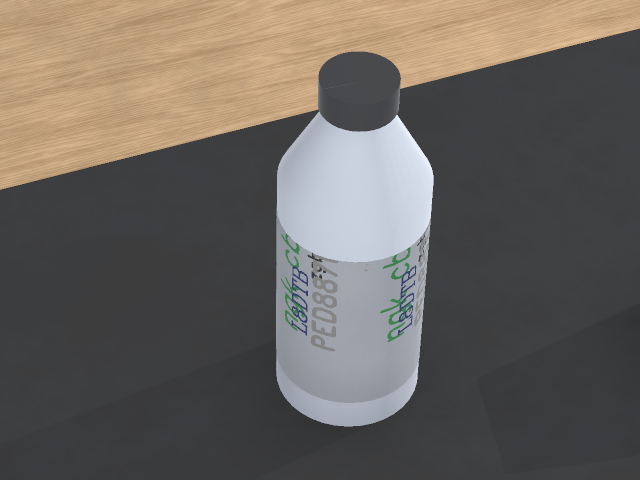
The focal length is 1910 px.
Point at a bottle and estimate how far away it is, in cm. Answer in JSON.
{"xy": [352, 249], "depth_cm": 71.5}
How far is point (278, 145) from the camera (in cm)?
90.9
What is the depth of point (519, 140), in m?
0.915
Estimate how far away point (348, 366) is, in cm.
76.1
